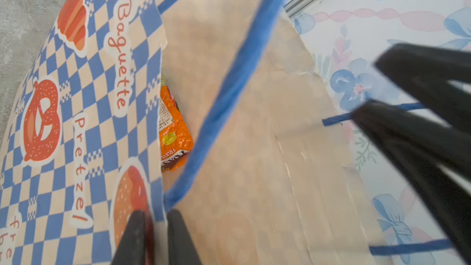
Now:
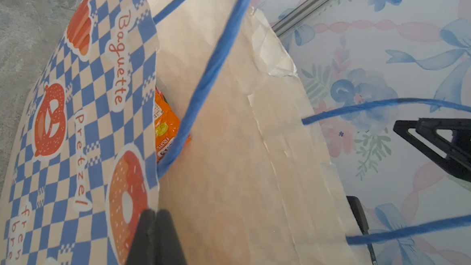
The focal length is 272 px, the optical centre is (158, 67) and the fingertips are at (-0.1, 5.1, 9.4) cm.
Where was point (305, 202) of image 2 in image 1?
[319, 208]
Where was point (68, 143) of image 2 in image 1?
[63, 149]
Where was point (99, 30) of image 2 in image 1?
[95, 20]
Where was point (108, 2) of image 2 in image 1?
out of view
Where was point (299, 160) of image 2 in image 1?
[318, 163]
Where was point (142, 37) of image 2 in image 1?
[145, 30]
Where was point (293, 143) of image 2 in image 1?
[312, 144]
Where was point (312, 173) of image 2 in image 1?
[332, 177]
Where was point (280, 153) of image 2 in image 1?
[297, 155]
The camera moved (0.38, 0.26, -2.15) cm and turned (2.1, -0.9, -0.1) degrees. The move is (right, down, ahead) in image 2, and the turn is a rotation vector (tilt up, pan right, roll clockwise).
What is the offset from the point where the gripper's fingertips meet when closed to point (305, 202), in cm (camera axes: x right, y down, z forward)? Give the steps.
In image 1: (319, 208)
Lens distortion: small
Corrected for the turn = (319, 208) rotated by (-2.1, 0.9, 0.1) degrees = (328, 223)
Shift in x = 328 - 305 = 23 px
Pixels from centre = 328 - 158 = 170 px
Depth = (focal length · move right - pixels from centre · move ahead) / shift = (272 · 0.38 - 170 · (-2.15)) / 23 = (103.36 - (-365.5)) / 23 = 468.86 / 23 = 20.4 cm
Right of the camera ≈ 11.0 cm
Down from the camera ≈ 9.5 cm
Offset = (right, down, depth) - fingertips = (11.0, 9.5, 20.4) - (-0.1, 5.1, 9.4) = (11.1, 4.4, 11.0) cm
Between the fingers? no
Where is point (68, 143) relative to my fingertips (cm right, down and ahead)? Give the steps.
In image 1: (63, 149)
Lens distortion: small
Corrected for the turn = (63, 149) rotated by (-2.1, 0.9, 0.1) degrees = (67, 159)
Shift in y = 159 - 143 = 16 px
Pixels from centre = 159 - 67 = 92 px
Depth = (focal length · move down - pixels from centre · move ahead) / shift = (272 · 0.26 - 92 · (-2.15)) / 16 = (70.72 - (-197.8)) / 16 = 268.52 / 16 = 16.8 cm
Right of the camera ≈ -5.6 cm
Down from the camera ≈ 4.4 cm
Offset = (right, down, depth) - fingertips = (-5.6, 4.4, 16.8) - (-0.1, 5.1, 9.4) = (-5.5, -0.7, 7.4) cm
Between the fingers? no
